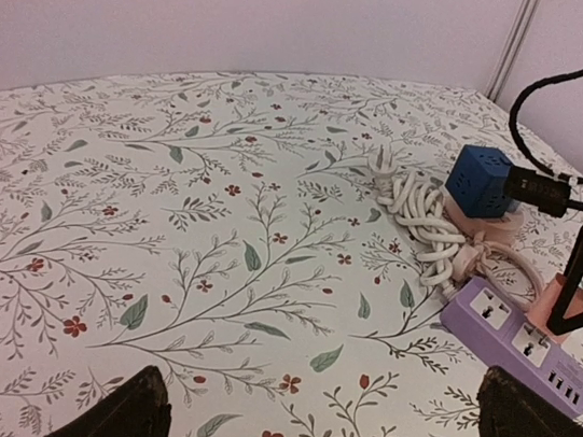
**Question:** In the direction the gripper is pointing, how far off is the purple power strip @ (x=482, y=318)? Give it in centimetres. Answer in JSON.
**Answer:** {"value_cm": 15.0}

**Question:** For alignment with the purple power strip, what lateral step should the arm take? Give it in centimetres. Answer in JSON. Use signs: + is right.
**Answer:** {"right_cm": 13.2}

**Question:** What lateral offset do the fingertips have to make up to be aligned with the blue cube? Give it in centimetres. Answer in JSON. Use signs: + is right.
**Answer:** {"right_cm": 16.2}

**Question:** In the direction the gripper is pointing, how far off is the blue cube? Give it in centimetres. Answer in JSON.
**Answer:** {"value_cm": 27.7}

